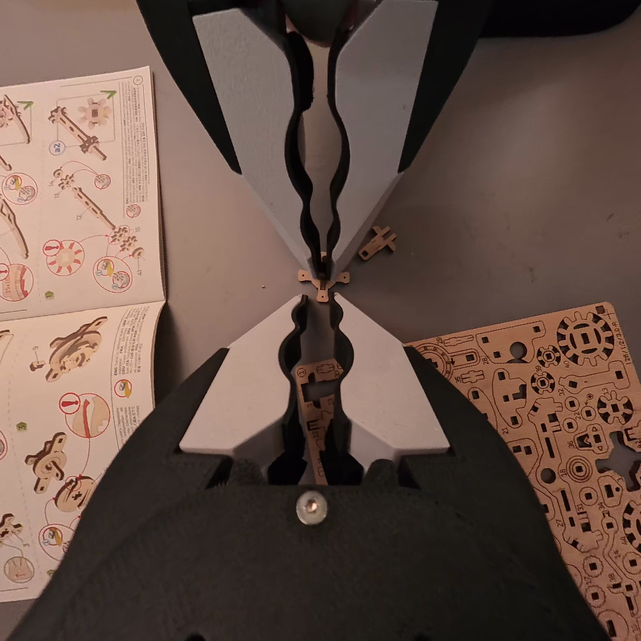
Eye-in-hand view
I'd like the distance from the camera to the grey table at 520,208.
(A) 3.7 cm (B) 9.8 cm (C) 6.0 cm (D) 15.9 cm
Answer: D
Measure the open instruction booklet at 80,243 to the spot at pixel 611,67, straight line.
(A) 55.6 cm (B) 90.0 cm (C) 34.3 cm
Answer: C
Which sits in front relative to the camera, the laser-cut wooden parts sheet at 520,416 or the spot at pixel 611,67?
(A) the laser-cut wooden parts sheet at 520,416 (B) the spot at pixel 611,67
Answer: A
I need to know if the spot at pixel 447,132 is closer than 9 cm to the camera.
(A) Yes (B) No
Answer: B
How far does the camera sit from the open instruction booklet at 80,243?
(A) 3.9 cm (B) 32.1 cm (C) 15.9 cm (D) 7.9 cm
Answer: C
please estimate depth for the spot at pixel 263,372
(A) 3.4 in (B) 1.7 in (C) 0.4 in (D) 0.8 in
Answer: A
